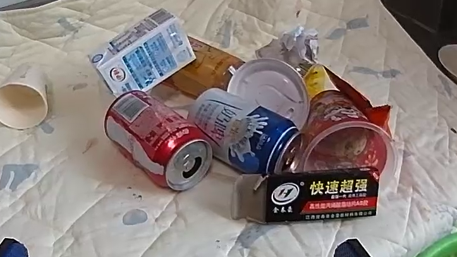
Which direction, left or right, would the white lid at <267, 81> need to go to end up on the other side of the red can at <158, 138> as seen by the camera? left
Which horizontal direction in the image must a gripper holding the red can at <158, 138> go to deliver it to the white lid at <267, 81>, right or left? right
